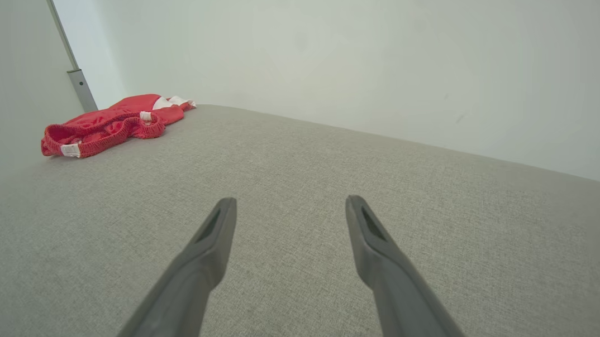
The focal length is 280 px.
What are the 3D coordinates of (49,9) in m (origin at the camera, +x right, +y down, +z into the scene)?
(-0.760, -0.483, 0.841)

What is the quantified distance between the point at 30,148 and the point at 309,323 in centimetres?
113.7

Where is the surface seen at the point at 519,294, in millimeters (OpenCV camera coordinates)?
(148, 85, 171)

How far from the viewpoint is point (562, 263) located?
0.189 meters

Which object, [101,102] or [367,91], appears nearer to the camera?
[367,91]

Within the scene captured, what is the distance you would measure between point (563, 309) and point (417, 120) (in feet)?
1.426

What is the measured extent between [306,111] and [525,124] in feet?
1.397

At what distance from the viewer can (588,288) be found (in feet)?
0.558

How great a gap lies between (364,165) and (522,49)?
337mm

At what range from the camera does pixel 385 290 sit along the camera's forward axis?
7.2cm

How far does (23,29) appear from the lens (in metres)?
0.801

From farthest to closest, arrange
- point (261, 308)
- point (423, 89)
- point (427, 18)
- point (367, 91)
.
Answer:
point (367, 91) → point (423, 89) → point (427, 18) → point (261, 308)

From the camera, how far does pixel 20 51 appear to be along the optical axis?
80.4 centimetres

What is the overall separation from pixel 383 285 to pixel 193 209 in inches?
9.24

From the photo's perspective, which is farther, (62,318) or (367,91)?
(367,91)

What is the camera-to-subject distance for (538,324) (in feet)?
0.503

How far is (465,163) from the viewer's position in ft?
1.073

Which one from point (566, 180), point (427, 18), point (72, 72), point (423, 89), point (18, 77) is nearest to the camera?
point (566, 180)

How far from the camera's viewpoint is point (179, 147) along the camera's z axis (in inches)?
15.50

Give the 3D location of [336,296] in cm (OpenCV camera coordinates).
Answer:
(2.5, 8.8, 18.0)

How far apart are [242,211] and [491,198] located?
0.244m

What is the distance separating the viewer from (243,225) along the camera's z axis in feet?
0.801

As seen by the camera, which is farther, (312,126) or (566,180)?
(312,126)
